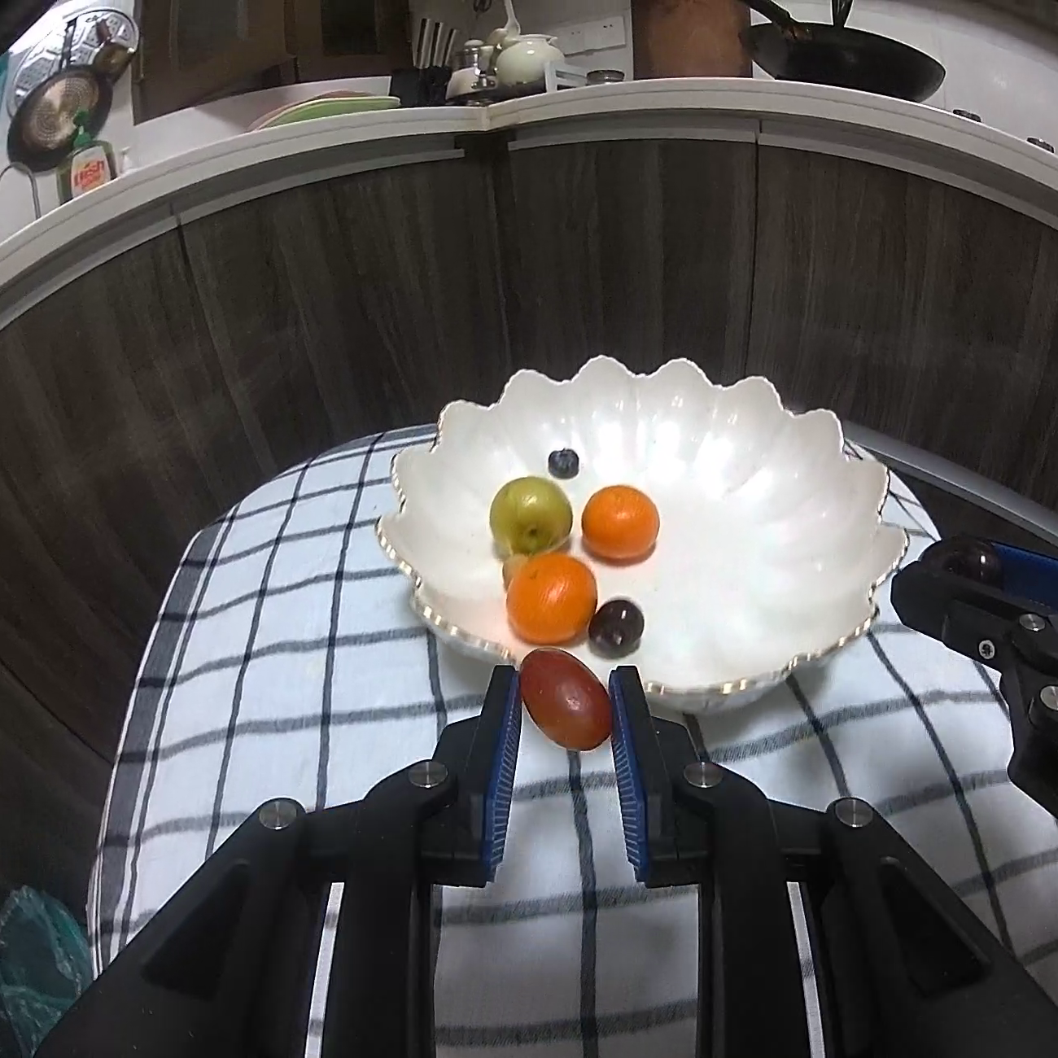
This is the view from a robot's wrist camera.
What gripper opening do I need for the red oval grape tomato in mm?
18 mm

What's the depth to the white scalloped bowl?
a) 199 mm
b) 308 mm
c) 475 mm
b) 308 mm

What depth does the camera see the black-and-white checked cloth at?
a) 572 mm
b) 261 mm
b) 261 mm

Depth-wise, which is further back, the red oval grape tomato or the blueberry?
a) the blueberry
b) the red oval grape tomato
a) the blueberry

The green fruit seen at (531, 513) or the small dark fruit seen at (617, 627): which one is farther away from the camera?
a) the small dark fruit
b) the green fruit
b) the green fruit

